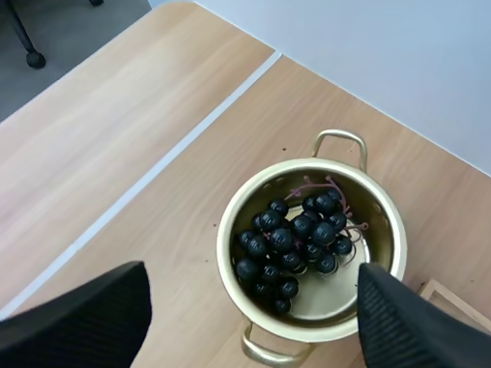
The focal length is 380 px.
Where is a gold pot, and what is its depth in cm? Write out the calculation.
Pixel: (324, 312)
Opposite edges: (230, 297), (391, 200)
Apparent size = sqrt((391 - 230)**2 + (297 - 200)**2) = 188 px
Real size ~ 16.5 cm
Distance = focal length * real size / apparent size = 380 * 16.5 / 188 = 33.4 cm
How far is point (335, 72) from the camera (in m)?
0.479
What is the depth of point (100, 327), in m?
0.088
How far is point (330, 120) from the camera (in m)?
0.473
